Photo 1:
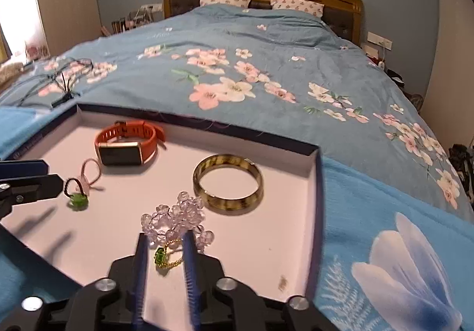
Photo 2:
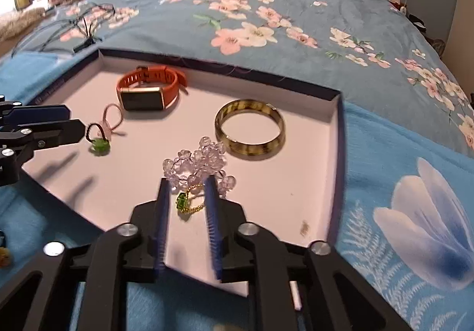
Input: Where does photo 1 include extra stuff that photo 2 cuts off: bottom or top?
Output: top
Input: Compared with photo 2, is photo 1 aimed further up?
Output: yes
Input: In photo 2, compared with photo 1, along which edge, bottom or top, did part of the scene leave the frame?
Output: top
